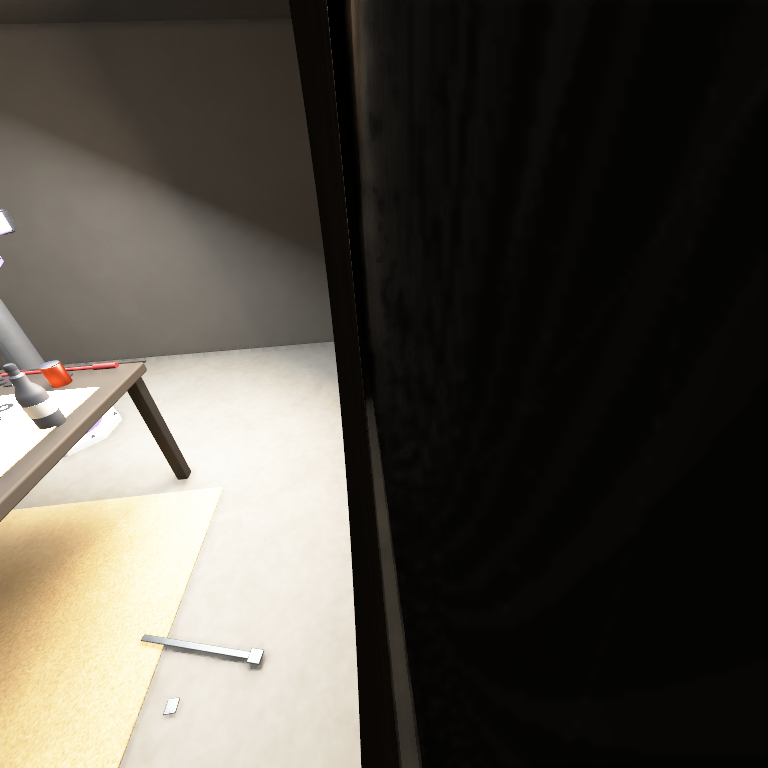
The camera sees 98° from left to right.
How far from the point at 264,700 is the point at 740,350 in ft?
5.114

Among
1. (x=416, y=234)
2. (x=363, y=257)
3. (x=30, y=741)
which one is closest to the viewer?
(x=416, y=234)

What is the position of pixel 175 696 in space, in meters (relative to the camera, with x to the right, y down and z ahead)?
(-0.707, 1.059, 1.122)

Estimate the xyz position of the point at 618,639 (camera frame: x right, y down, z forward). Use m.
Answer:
(0.070, 0.076, 0.099)

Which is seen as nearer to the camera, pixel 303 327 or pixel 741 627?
pixel 741 627

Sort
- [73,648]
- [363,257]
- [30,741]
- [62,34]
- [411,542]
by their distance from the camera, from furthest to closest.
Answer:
[62,34] → [363,257] → [73,648] → [30,741] → [411,542]

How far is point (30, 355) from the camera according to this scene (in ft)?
6.483

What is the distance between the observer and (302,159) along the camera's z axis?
8.247ft

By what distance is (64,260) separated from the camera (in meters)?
2.717

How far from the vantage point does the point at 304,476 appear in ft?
6.238

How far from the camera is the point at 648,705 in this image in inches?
3.52

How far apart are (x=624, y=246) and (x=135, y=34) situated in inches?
132.18

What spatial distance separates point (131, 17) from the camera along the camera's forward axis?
1.992 meters

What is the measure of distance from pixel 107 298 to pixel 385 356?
3.221 meters

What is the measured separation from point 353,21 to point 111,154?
2444 millimetres

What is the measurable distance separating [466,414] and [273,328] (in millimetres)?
3248

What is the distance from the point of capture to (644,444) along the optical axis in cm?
8.3

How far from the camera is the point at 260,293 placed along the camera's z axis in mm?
3025

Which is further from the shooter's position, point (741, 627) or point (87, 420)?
point (87, 420)

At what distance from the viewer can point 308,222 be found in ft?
9.023

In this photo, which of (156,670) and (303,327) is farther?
(303,327)

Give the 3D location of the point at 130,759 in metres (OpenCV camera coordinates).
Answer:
(-0.770, 1.140, 1.004)

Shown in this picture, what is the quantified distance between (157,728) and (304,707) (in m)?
0.467
